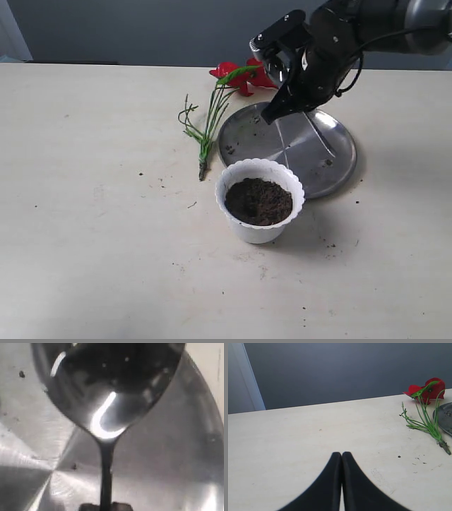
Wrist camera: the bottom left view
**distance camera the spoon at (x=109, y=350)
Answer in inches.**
4.4 in

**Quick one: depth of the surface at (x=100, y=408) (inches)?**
4.6 in

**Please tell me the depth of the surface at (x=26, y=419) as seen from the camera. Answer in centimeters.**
23.4 cm

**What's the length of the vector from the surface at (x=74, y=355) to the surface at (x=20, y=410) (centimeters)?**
13.1 cm

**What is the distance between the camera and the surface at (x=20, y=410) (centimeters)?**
23.3 cm

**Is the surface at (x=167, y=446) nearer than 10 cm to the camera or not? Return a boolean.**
false

